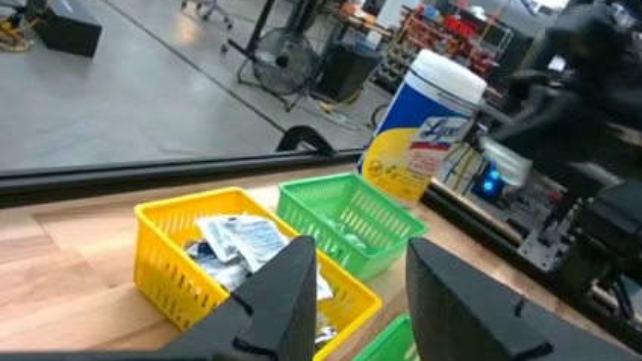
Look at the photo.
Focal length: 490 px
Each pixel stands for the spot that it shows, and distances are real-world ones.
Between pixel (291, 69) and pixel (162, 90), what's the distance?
127.6 cm
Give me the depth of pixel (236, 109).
316.0 cm
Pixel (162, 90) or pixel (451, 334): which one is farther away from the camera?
pixel (162, 90)
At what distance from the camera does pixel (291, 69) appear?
392.5 cm
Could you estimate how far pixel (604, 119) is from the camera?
36.8 cm
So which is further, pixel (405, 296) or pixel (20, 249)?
pixel (405, 296)
